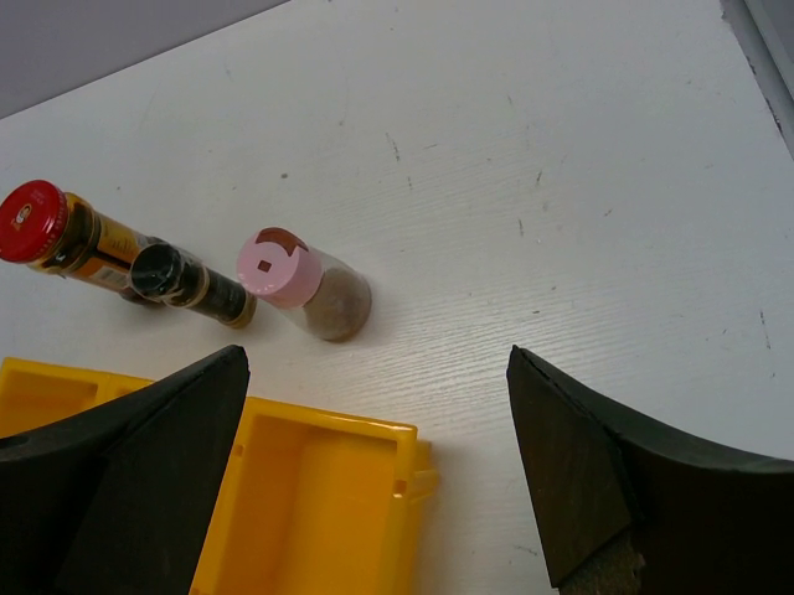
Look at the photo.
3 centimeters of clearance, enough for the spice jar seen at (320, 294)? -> No
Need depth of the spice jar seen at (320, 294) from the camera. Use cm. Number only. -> 33.6
